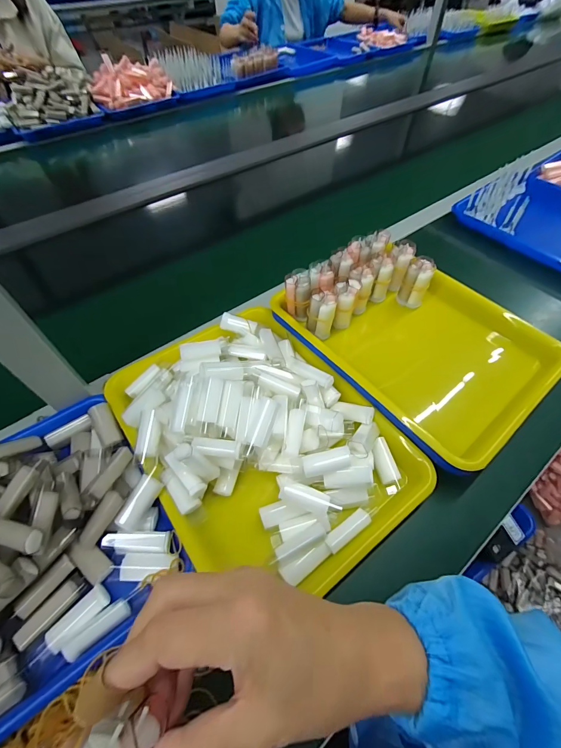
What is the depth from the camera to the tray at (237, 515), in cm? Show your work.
Opposite edges: (124, 367), (335, 586)
Real span across the view ≈ 34.0 cm
Span in pixels = sqrt((335 - 124)^2 + (586 - 367)^2) = 304 px
Focal length ≈ 330 px
Distance = focal length * real span / span in pixels = 330 * 34.0 / 304 = 36.9 cm
